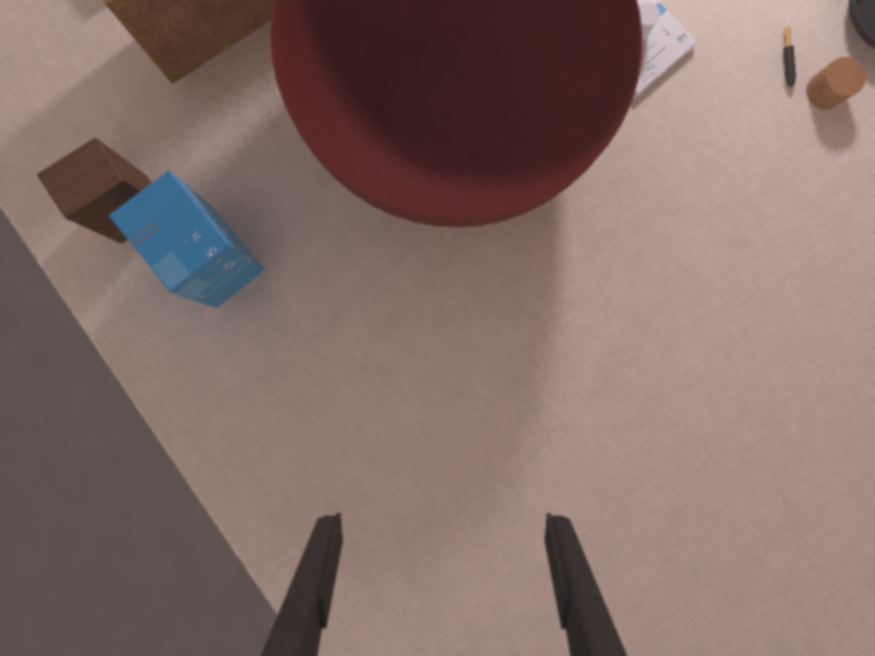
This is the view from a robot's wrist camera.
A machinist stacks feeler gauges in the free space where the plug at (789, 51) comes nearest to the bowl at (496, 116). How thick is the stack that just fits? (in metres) 0.178 m
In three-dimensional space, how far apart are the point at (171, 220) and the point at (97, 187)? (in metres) 0.061 m
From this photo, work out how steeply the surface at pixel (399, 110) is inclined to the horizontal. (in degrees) 0 deg
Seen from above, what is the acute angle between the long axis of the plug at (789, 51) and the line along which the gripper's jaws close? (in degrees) 88 deg
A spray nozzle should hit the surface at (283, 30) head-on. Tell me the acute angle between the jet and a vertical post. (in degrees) 85 deg
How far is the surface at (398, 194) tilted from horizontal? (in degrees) 48 deg
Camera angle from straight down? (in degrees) 5 deg
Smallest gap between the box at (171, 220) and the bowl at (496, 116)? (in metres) 0.079 m
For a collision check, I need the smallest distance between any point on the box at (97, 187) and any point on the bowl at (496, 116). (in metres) 0.121 m
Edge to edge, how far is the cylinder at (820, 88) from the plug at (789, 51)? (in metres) 0.012 m
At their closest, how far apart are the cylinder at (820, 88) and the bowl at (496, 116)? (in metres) 0.189 m
